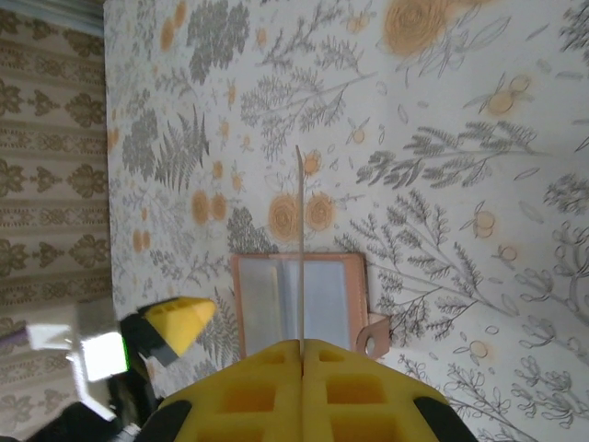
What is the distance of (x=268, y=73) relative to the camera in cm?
31.5

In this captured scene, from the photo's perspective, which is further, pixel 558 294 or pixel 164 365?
pixel 164 365

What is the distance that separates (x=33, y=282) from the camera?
0.659 meters

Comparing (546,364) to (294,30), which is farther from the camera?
(294,30)

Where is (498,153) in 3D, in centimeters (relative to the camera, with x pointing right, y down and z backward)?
(10.3, -3.4, -18.2)

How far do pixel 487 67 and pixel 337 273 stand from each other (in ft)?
0.519

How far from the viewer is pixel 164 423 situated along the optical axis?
5.7 centimetres

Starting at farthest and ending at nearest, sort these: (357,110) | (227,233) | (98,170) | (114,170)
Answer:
(98,170)
(114,170)
(227,233)
(357,110)

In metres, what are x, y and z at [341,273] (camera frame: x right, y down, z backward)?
(0.032, 0.038, -0.260)

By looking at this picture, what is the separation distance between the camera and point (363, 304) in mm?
243

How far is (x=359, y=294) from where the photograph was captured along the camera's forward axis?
0.244 metres

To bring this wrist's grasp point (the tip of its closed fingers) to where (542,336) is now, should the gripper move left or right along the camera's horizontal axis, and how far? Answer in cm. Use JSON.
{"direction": "right", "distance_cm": 11.6}

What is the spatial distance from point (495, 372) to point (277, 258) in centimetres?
18.2

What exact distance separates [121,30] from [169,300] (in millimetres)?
493

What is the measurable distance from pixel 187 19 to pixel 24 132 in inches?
17.23

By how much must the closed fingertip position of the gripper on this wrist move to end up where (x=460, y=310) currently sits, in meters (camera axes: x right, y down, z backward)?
(0.090, 0.014, -0.105)

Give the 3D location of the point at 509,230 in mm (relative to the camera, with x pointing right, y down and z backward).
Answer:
(107, 5, -179)

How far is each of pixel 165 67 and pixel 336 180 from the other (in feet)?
1.104

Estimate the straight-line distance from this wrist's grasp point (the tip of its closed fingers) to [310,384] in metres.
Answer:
0.026

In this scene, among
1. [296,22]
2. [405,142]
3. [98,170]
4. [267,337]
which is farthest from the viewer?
[98,170]

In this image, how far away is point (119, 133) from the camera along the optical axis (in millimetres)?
618

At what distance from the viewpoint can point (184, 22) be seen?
42.7 centimetres

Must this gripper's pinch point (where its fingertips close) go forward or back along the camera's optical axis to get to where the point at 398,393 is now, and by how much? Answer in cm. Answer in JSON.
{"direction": "back", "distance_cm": 2.9}

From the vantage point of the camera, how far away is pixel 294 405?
6.1cm

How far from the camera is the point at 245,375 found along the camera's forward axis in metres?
0.072

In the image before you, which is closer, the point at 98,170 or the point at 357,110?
the point at 357,110

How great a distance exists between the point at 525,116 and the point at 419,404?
16.5 centimetres
